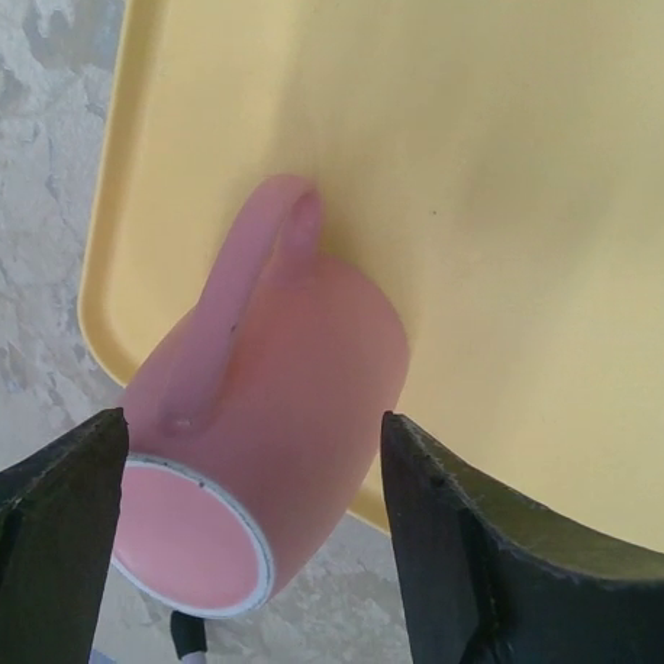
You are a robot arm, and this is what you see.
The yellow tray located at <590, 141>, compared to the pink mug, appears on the right side in the image.
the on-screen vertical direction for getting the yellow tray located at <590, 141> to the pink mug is down
